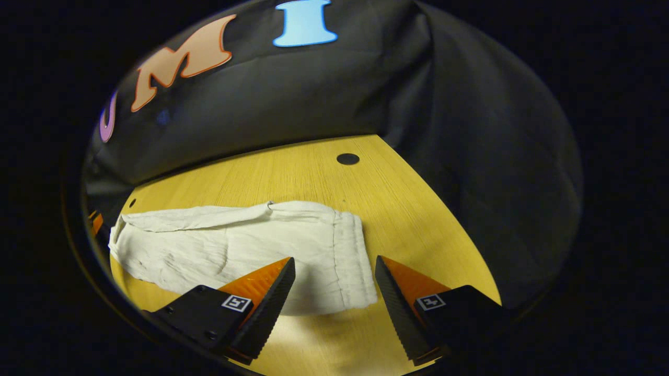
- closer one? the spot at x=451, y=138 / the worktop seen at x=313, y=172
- the worktop seen at x=313, y=172
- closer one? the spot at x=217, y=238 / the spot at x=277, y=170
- the spot at x=217, y=238
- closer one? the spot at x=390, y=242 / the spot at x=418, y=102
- the spot at x=390, y=242
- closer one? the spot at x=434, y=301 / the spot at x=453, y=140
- the spot at x=434, y=301
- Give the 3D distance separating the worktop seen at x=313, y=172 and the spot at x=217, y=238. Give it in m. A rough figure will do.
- about 0.24m
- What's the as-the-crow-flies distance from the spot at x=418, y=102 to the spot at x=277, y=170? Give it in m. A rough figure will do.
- about 0.51m
